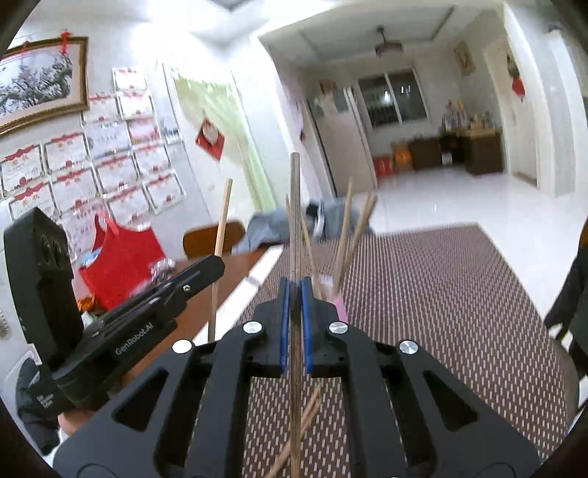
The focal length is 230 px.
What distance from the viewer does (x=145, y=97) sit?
1066mm

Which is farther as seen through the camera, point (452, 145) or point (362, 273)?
point (452, 145)

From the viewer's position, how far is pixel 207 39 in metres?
1.640

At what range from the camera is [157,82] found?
114.8 centimetres

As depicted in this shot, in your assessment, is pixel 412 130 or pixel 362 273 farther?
pixel 412 130

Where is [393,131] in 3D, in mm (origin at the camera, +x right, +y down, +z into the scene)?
(2047, -1955, 4018)

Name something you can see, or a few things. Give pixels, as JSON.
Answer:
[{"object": "darker chopstick", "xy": [295, 206]}]

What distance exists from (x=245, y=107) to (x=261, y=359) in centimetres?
249.6

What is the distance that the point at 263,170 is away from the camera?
2.321 metres

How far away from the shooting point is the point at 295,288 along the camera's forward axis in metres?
0.121

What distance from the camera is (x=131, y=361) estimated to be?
0.073 meters

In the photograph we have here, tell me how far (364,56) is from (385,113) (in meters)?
1.316

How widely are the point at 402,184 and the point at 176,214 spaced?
337.7 cm

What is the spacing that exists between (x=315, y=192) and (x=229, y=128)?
3.979ft

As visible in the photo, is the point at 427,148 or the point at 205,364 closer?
the point at 205,364

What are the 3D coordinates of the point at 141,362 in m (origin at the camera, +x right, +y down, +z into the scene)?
(-0.339, 0.302, 0.358)

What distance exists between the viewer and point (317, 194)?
2.691 meters

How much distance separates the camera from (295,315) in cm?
11.5
